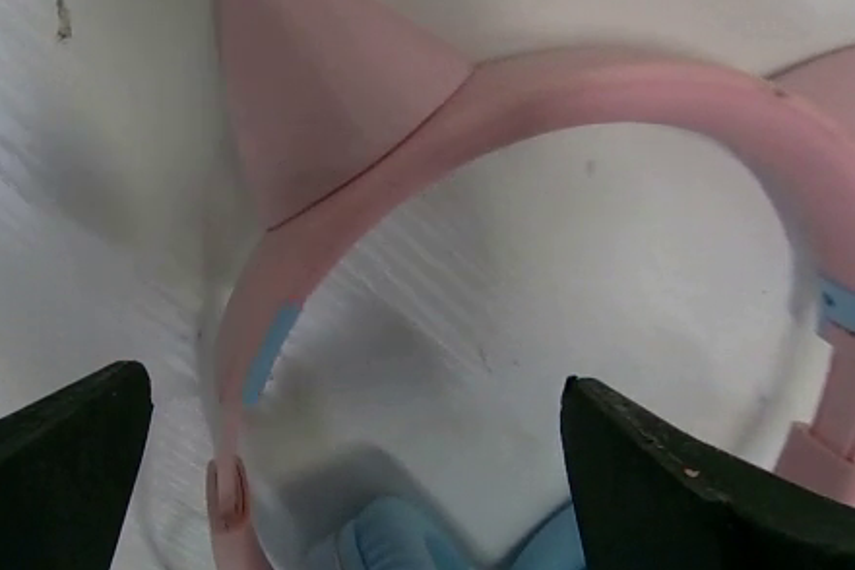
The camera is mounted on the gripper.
Hey, is the pink cat ear at pixel (332, 76) within 4 centimeters of your fingertips right now?
Answer: No.
how much do we shift the wrist sideways to center the fingers on the pink cat-ear headband at pixel (357, 109)
Answer: Right 0.1 centimeters.
What depth does the camera see the pink cat-ear headband at pixel (357, 109) at?
Answer: Approximately 14.6 centimeters.
